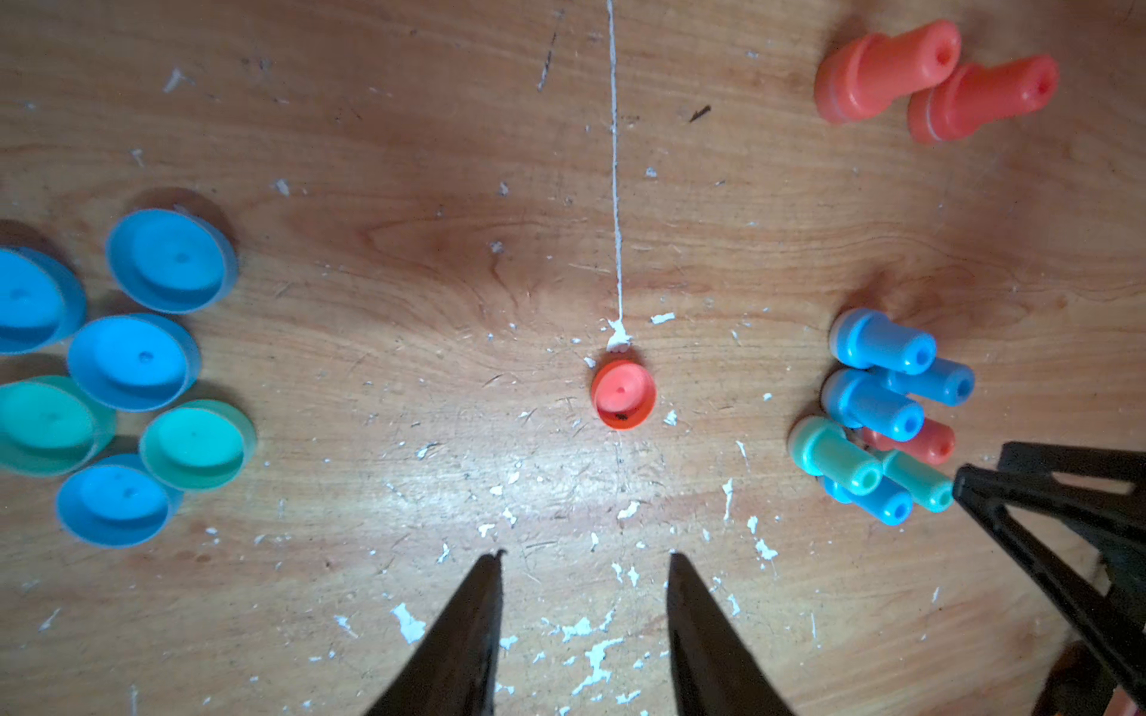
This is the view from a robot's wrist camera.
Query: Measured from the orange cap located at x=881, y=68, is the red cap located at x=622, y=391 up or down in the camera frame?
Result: Down
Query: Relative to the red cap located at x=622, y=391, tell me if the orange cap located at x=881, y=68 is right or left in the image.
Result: Right
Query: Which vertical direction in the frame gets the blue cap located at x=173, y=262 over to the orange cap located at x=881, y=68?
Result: Up
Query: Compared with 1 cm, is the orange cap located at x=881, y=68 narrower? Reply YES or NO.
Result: NO
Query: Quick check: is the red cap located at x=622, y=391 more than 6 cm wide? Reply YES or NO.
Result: NO
